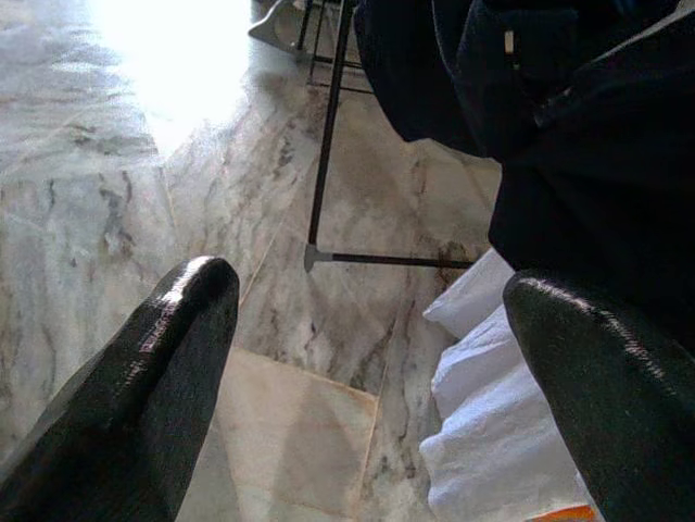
the surface at (465, 339) depth (from camera) ... 30.5 inches
the surface at (376, 203) distance from lens ... 43.7 inches
viewer distance to the surface at (417, 253) ... 41.2 inches
